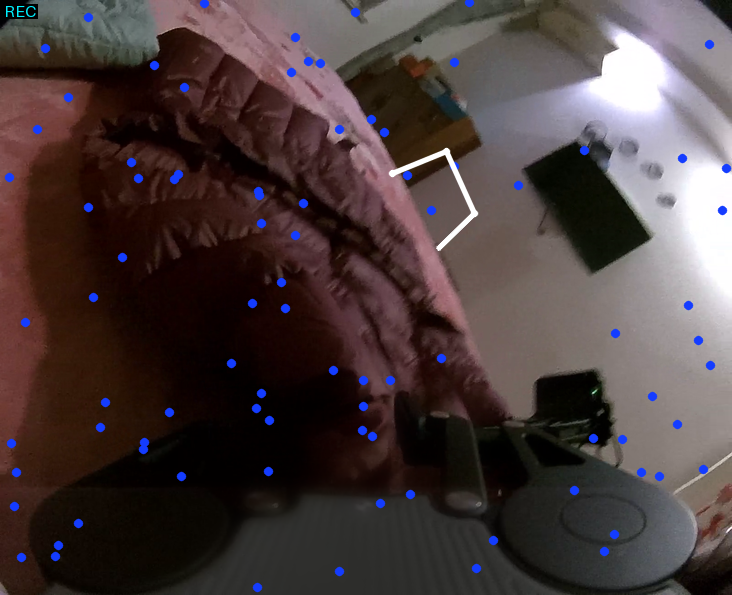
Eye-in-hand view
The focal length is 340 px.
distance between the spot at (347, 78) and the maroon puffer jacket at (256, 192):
2.6 m
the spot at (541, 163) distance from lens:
1.5 m
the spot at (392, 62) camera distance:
2.0 m
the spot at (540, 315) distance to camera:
1.5 m
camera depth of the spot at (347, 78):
2.1 m
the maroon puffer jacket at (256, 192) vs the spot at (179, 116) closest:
the spot at (179, 116)
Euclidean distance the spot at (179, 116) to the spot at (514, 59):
2.7 m
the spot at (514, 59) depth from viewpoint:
1.8 m
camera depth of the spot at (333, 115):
0.7 m
